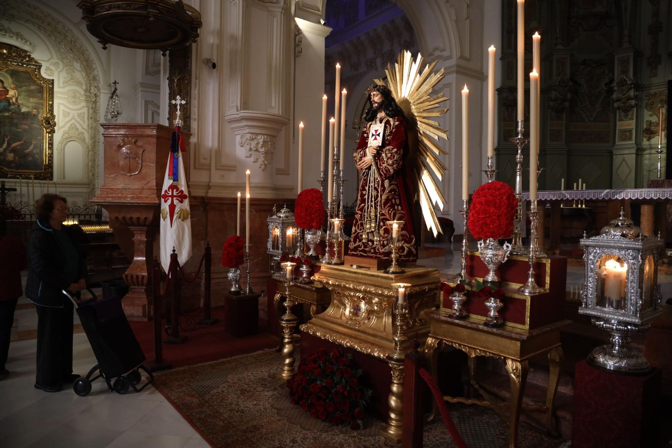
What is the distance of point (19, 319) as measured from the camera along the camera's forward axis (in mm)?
5812

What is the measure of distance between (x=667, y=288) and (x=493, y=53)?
9.24 ft

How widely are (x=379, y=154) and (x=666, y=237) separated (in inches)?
214

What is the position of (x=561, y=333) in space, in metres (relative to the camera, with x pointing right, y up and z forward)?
(1.70, -0.82, 3.50)

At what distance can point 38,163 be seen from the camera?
11.6 m

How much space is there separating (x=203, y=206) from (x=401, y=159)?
12.1 feet

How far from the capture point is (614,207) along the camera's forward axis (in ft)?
23.9

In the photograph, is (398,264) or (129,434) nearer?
(129,434)

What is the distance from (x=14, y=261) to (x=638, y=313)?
454 cm

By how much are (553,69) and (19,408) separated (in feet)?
36.8

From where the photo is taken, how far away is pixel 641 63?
10.0 m

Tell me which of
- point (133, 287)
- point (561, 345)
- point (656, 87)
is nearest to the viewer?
point (561, 345)

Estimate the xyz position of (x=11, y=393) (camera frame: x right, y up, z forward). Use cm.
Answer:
(-248, -130, 356)

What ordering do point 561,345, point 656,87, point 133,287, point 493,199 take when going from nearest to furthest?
1. point 493,199
2. point 561,345
3. point 133,287
4. point 656,87

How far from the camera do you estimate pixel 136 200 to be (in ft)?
18.5

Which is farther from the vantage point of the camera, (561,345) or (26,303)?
(26,303)

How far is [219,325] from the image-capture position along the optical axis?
5562 mm

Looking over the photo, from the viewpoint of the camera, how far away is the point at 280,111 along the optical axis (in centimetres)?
670

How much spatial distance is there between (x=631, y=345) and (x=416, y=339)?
6.07ft

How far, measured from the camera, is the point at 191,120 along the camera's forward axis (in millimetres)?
6367

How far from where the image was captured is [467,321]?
273 centimetres

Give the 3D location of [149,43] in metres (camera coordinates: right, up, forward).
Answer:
(-2.45, 2.38, 6.12)

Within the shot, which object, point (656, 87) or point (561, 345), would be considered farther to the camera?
point (656, 87)
